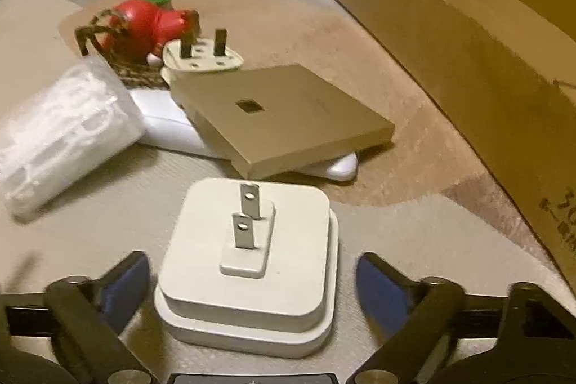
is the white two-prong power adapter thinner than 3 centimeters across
No.
